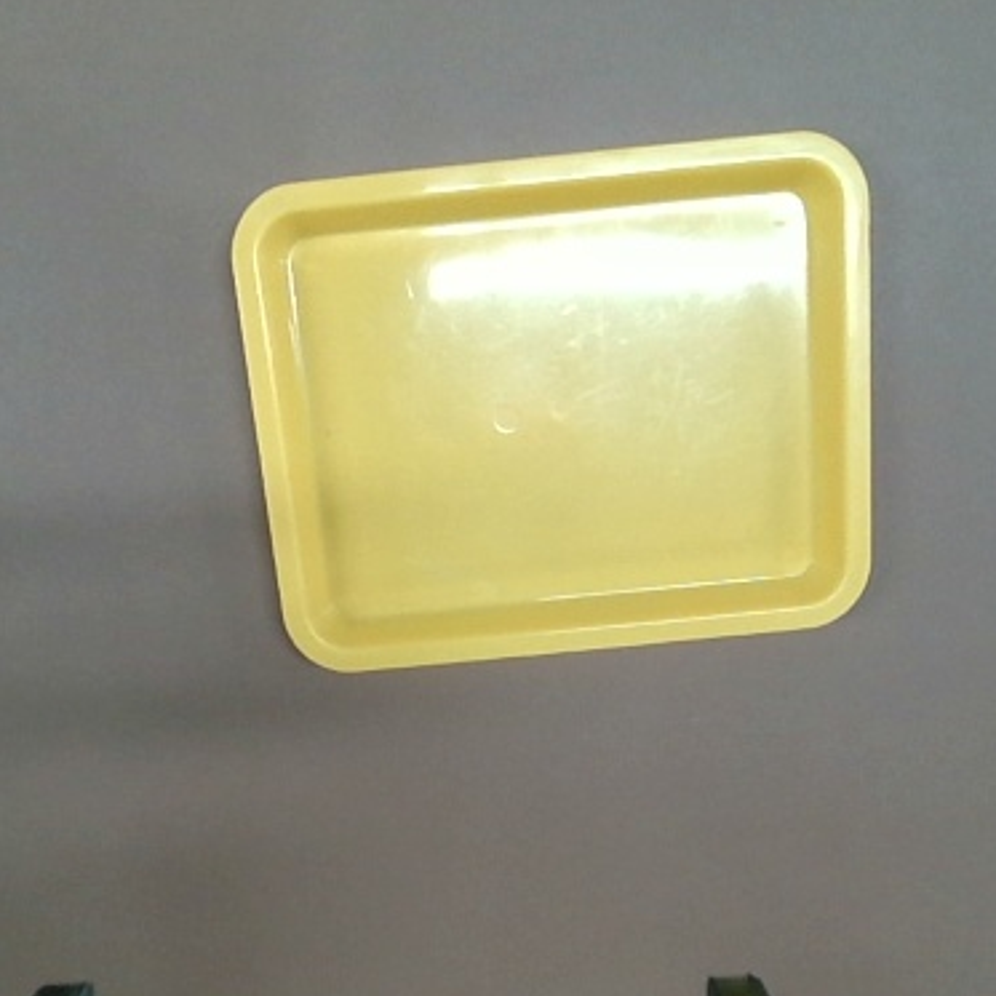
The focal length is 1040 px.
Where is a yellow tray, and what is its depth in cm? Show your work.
Pixel: (562, 385)
Endpoints: (258, 433), (867, 374)
Span in the image = √((867 − 258)² + (433 − 374)²) = 612 px
Physical span ≈ 33.2 cm
Depth = focal length × physical span / span in the image = 1040 × 33.2 / 612 = 56.4 cm
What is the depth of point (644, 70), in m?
0.540
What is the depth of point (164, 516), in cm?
59.7
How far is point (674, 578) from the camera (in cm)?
60.7
